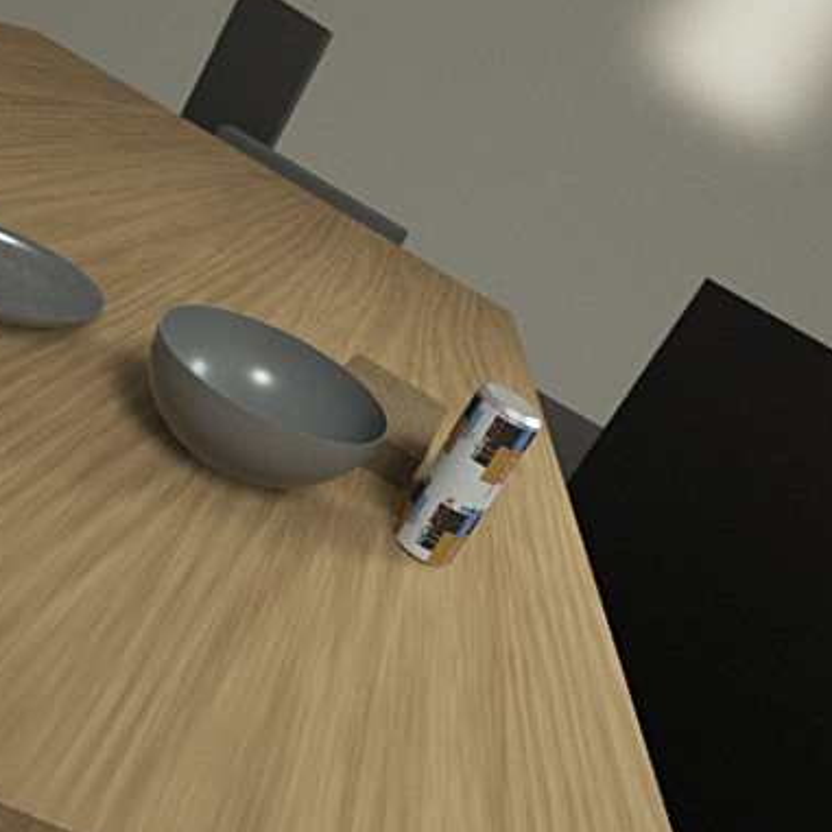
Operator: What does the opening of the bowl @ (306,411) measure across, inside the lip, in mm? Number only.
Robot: 170
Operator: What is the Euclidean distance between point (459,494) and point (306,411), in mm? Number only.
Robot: 154
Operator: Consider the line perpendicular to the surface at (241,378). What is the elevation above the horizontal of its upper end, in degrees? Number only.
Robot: 41
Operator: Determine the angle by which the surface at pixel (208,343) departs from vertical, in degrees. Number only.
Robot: 22
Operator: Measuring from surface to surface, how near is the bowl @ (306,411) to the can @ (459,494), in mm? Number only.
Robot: 40
